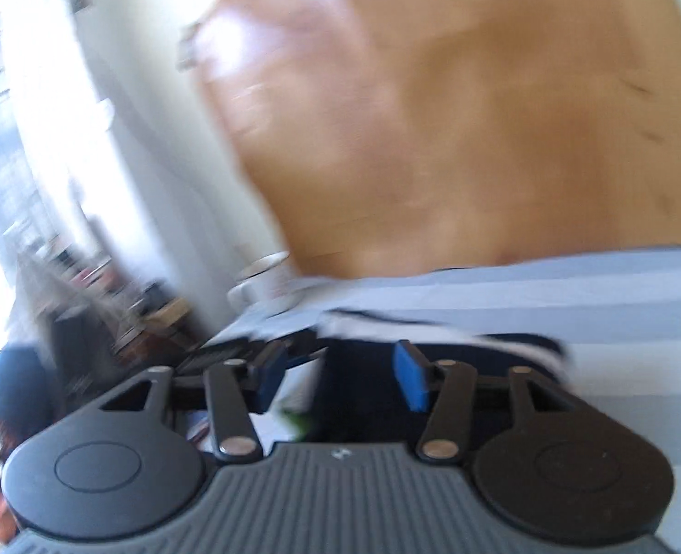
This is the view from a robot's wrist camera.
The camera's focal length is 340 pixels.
* **Euclidean distance the spot at pixel (408, 191) to the spot at pixel (162, 1) (centimeters):** 66
* **viewer distance to the spot at pixel (282, 70) (centimeters):** 45
* **the spot at pixel (408, 191) depth value (centimeters):** 47
* **the spot at pixel (60, 183) camera range (centimeters):** 83
* **straight-line distance the spot at pixel (530, 209) to the spot at pixel (72, 125) (centimeters):** 107
* **point-to-point distance the spot at pixel (282, 70)–the spot at pixel (76, 198) (centimeters):** 84
* **the spot at pixel (162, 1) minus the spot at pixel (530, 209) depth (centimeters):** 9
